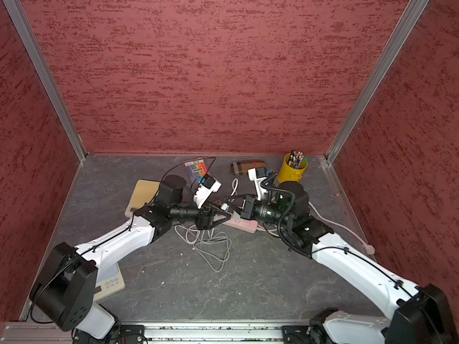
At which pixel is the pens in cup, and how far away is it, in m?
(296, 159), 0.995 m
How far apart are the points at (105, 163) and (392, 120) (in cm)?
114.3
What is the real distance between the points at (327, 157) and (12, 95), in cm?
129.5
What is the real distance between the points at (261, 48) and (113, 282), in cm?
91.4
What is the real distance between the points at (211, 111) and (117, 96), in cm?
37.8
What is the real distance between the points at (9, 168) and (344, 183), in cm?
129.8
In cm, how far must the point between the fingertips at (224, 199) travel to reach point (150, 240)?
25.2
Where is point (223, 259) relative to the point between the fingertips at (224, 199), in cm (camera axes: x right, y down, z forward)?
1.3, 22.0, 14.2
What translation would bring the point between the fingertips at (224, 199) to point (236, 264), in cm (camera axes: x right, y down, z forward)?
5.8, 23.8, 14.4
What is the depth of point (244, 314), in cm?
80.3
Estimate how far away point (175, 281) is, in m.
0.87
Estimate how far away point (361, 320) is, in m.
0.56
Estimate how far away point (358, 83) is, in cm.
99.0
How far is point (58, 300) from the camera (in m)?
0.45
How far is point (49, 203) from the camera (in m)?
1.00
